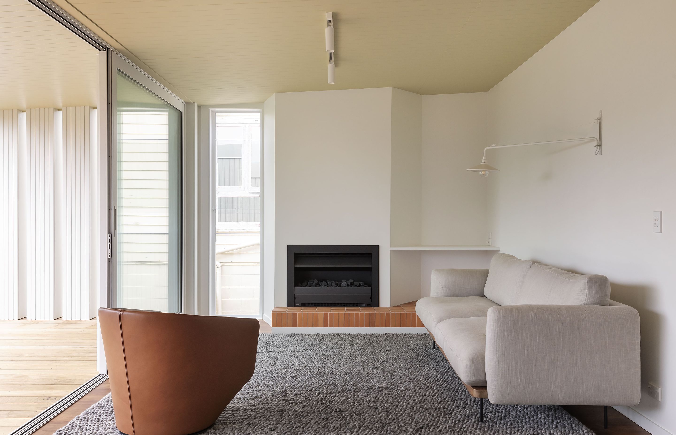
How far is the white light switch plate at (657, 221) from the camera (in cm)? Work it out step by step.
Edge pixels: (657, 211), (657, 232)
Physical size ≈ 11.3 cm
Size in the image = 232 - 211 = 21 px
Focal length ≈ 410 px
Distance = focal length * physical size / size in the image = 410 * 11.3 / 21 = 220.6 cm
